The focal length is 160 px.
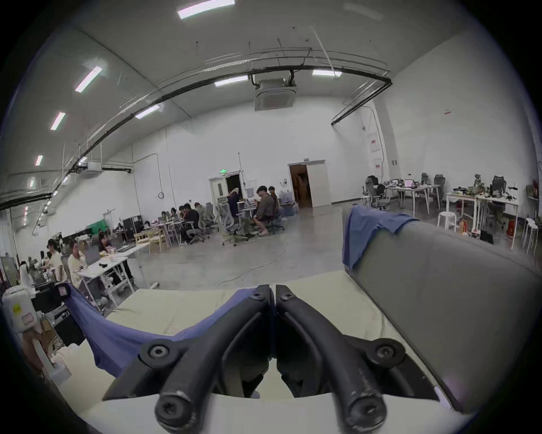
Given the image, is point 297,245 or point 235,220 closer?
point 297,245

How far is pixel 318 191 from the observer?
6961 mm

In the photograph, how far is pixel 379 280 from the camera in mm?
636

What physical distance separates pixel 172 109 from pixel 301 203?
683.3cm

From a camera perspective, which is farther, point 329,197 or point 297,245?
point 329,197

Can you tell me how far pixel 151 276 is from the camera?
252.3cm

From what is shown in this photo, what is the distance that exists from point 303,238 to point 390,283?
9.797 ft

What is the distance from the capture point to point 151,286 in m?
1.893

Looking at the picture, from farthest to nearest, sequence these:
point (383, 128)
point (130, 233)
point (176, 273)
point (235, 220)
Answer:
1. point (130, 233)
2. point (383, 128)
3. point (235, 220)
4. point (176, 273)

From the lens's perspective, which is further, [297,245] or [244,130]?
[244,130]

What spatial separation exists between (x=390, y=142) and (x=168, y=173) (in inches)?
407.04

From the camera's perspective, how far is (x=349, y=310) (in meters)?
0.714

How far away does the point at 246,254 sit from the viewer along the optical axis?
10.309 ft

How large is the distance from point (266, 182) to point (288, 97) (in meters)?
3.952

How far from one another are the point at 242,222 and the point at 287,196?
3054 millimetres

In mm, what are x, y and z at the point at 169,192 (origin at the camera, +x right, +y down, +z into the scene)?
(-4867, -1197, 6705)

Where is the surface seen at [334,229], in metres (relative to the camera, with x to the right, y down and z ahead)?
(1.549, 0.301, 3.689)

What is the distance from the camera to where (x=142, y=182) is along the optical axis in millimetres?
6537

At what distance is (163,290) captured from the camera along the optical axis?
1.161 meters

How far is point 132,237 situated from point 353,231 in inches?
362.24

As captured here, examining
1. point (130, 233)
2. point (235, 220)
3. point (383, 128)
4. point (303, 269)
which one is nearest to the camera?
point (303, 269)

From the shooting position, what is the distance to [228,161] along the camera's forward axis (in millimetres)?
6594

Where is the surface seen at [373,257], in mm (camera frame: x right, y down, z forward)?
(514, 201, 685)
